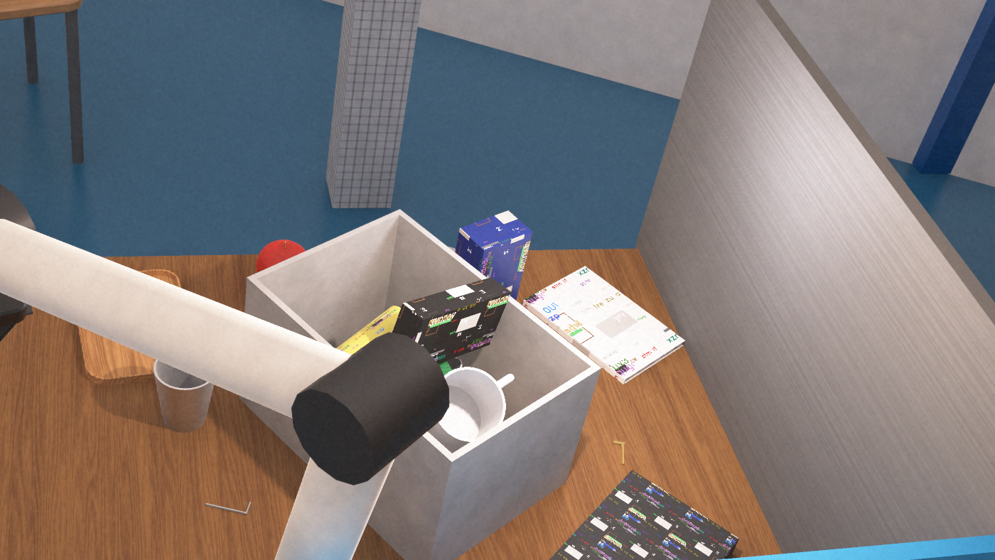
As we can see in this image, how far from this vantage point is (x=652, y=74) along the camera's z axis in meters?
3.943

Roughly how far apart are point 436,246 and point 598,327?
0.361m

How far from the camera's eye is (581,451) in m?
1.804

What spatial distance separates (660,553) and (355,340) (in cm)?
47.5

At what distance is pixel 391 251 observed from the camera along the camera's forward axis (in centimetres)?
181.9

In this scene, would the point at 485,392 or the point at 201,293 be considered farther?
the point at 201,293

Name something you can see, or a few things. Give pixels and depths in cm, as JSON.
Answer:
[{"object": "book", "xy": [604, 324], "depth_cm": 200.2}, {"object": "mug", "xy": [470, 407], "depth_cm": 161.3}]

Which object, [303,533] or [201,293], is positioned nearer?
[303,533]

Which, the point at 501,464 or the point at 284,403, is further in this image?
the point at 501,464

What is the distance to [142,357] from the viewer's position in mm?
1794

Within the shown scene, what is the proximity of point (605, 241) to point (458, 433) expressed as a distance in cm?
181.5

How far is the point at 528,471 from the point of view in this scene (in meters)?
1.636

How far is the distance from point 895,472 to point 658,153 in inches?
91.60

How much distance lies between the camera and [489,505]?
1.607 metres

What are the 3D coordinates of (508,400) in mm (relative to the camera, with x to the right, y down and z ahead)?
(15, 164, 1763)

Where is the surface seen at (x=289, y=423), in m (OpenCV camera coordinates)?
(-0.272, 0.188, 1.694)

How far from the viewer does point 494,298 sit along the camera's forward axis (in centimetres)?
164.9

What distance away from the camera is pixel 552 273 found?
82.43 inches
